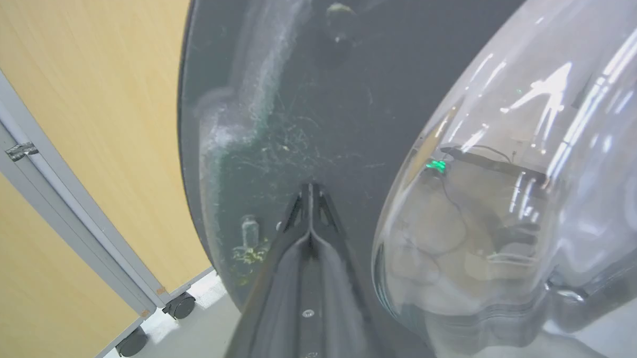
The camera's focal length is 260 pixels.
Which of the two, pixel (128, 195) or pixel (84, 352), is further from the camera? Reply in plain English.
Pixel (84, 352) sits farther back.
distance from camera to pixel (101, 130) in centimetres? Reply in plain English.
Estimated at 30.2 cm.
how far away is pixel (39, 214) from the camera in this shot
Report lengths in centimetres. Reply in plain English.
Pixel (39, 214) sits about 31.4 cm away.
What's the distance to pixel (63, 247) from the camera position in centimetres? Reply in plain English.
Depth: 35.0 cm.
